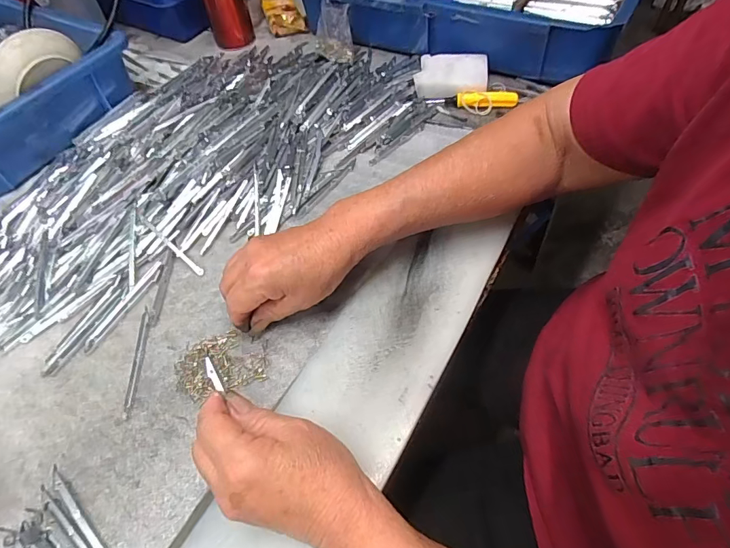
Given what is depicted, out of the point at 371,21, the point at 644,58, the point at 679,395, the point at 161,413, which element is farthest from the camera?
the point at 371,21

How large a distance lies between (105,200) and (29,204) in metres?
0.09

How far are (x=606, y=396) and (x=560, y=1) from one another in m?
0.46

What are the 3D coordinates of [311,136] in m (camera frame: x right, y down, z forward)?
(-0.058, -0.151, 0.485)

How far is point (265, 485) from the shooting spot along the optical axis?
0.23 m

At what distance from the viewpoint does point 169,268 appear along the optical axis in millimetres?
411

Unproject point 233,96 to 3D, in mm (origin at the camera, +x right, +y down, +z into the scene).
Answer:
(-151, -205, 514)

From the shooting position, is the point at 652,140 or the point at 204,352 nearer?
the point at 652,140

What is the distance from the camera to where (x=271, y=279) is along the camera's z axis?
31.0 centimetres

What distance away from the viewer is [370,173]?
463 millimetres

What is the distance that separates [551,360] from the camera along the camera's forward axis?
380 mm

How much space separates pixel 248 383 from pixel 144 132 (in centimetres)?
32.3

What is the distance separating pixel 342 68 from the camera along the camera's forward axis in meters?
0.55

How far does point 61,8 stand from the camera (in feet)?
1.96

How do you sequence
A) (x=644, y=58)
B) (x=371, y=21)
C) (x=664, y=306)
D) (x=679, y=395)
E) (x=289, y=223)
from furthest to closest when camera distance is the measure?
(x=371, y=21) → (x=289, y=223) → (x=644, y=58) → (x=664, y=306) → (x=679, y=395)

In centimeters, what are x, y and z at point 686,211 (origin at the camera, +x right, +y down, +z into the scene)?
(16.9, -3.3, 22.8)

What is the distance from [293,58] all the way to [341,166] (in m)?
0.24

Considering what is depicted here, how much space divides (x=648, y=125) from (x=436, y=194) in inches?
5.49

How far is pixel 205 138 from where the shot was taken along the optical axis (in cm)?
46.4

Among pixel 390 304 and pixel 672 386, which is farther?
pixel 390 304

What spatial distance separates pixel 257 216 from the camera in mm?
434

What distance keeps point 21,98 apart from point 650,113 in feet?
1.84
